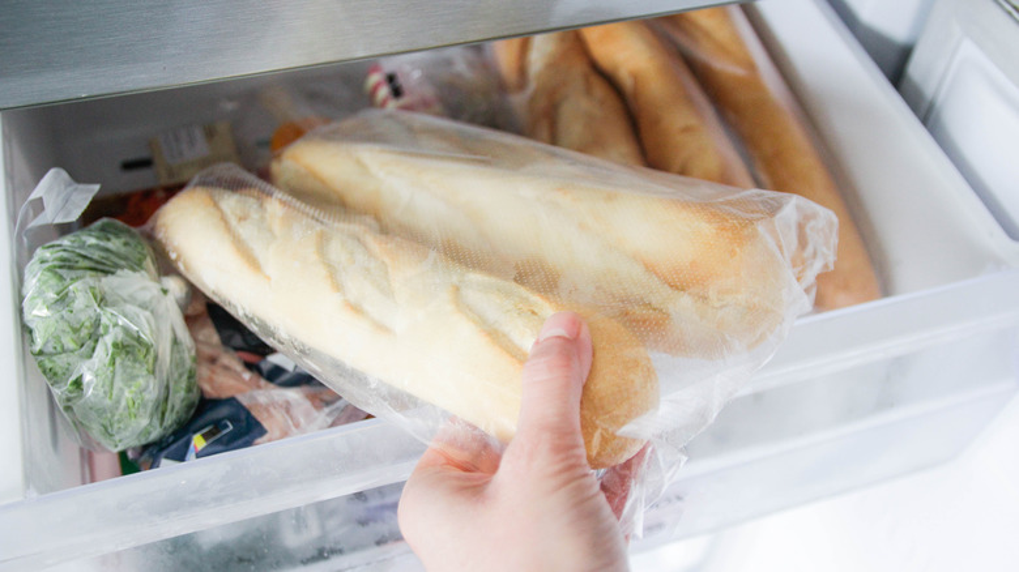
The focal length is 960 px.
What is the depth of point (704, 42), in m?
0.63
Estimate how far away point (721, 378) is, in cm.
43.2
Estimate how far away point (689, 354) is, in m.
0.43
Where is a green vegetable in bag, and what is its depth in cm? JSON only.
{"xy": [110, 337], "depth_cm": 45.3}
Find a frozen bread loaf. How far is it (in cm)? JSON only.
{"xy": [574, 226], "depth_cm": 47.2}
